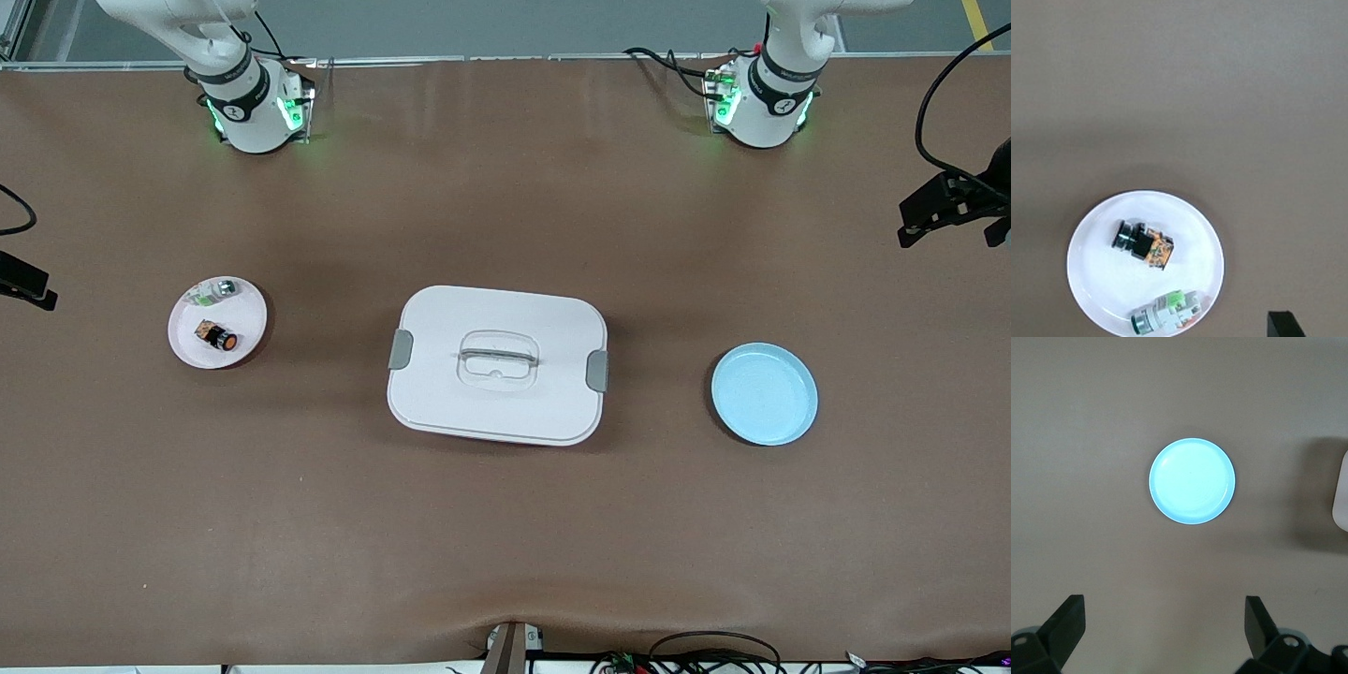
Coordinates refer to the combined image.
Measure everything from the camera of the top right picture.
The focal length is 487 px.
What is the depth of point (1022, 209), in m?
0.576
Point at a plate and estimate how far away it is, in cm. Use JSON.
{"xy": [1105, 276], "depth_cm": 58.6}
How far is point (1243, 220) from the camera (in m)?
0.576
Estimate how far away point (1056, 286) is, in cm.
58.8
